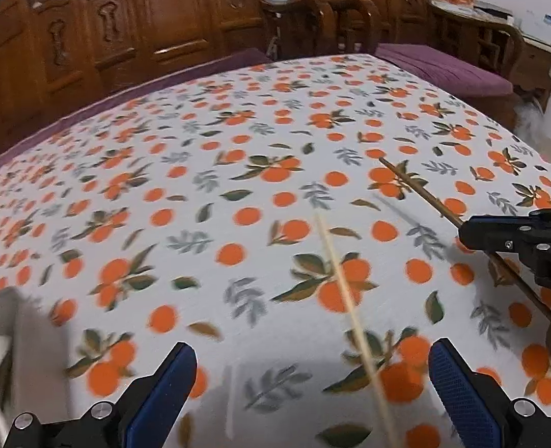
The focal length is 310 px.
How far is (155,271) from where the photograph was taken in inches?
8.79

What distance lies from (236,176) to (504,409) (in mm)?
277

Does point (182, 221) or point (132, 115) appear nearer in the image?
point (182, 221)

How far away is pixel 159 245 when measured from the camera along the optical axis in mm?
242

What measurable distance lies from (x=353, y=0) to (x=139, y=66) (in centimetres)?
78.6

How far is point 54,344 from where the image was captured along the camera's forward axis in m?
0.18

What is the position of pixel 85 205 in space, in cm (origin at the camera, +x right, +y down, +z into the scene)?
(-21.1, -2.6, 30.0)

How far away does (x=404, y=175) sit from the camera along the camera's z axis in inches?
10.79

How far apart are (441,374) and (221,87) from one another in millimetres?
525

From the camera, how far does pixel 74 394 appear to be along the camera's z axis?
0.15 m

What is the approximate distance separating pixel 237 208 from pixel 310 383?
156 millimetres

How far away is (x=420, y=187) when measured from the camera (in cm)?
25.3

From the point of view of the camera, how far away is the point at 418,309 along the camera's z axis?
0.18 meters

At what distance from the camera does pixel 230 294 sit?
0.20 meters

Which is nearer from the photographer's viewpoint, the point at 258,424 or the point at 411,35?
the point at 258,424

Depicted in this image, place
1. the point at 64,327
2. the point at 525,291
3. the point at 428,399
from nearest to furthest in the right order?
the point at 428,399, the point at 525,291, the point at 64,327

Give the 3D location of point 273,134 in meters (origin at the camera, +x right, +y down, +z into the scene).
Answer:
(-0.004, -0.103, 0.351)
